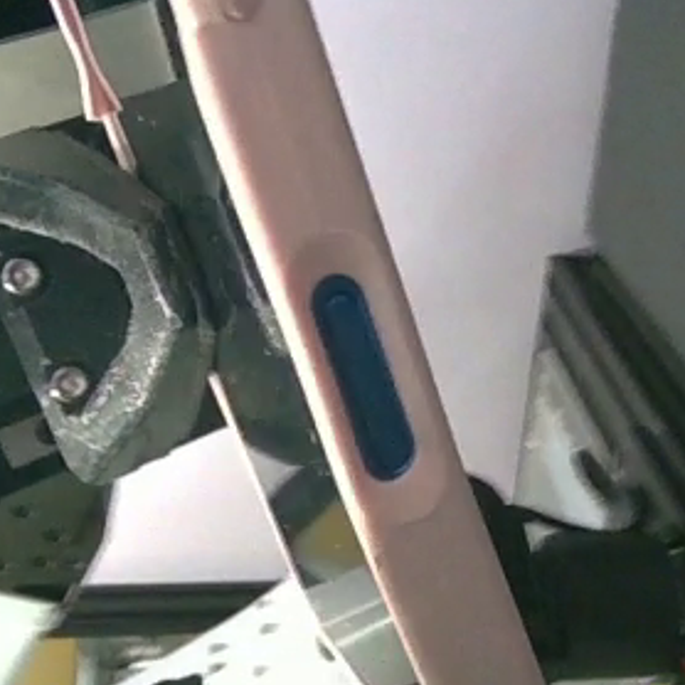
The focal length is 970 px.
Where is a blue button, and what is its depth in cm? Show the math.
Pixel: (363, 375)
Edge pixels: (328, 273), (398, 479)
Size in pixels = √((398 − 328)² + (479 − 273)²) = 218 px
True size ≈ 2.0 cm
Depth = focal length × true size / size in pixels = 970 × 2.0 / 218 = 8.9 cm
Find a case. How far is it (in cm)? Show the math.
Pixel: (291, 193)
Edge pixels: (277, 315), (395, 274)
Size in pixels = √((395 − 277)² + (315 − 274)²) = 125 px
True size ≈ 1.1 cm
Depth = focal length × true size / size in pixels = 970 × 1.1 / 125 = 8.5 cm
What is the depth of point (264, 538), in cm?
74.0
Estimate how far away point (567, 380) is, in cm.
62.3
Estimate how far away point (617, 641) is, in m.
0.390
